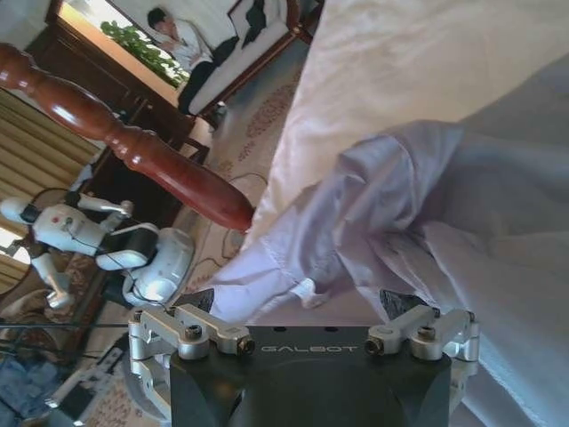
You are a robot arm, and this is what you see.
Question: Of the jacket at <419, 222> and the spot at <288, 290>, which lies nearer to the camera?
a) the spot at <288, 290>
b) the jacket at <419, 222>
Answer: b

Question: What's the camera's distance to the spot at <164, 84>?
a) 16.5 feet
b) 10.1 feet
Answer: a

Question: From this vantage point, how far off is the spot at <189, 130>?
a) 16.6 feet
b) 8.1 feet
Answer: a

